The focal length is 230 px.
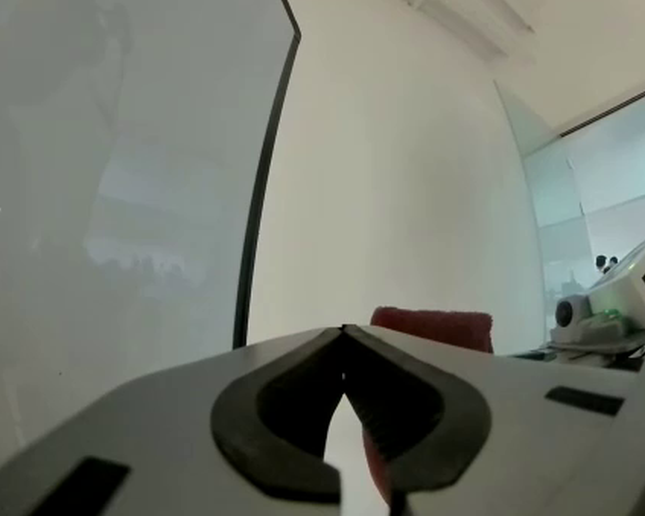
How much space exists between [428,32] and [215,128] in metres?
2.013

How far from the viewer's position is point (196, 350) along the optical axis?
0.188 meters

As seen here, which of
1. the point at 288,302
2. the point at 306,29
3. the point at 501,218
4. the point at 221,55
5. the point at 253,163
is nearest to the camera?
the point at 221,55

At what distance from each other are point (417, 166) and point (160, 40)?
939 millimetres

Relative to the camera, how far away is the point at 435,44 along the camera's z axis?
3.631 ft

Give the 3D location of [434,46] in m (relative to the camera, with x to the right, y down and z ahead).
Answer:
(0.791, -1.479, 1.095)

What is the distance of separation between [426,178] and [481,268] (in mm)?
489

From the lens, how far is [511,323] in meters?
0.965

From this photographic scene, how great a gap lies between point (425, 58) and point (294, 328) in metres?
1.638

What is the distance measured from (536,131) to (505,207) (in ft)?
1.687

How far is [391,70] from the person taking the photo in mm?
890

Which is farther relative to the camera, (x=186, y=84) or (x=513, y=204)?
(x=513, y=204)

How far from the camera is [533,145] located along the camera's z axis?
0.843 meters

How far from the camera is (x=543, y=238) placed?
84.1cm

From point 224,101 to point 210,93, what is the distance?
0.065 feet

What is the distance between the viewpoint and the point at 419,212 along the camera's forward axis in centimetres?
82.7

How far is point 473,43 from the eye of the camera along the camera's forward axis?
1.323 meters

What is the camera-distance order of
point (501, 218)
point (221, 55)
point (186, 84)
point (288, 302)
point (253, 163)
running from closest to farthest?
1. point (186, 84)
2. point (221, 55)
3. point (253, 163)
4. point (288, 302)
5. point (501, 218)

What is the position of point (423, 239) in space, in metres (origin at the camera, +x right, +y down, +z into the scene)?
(0.382, -0.062, 0.821)

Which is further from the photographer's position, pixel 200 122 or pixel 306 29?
pixel 306 29

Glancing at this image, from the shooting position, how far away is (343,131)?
749 mm

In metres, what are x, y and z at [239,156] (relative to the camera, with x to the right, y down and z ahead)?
(-0.091, -0.107, 0.224)

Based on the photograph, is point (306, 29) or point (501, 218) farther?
point (501, 218)
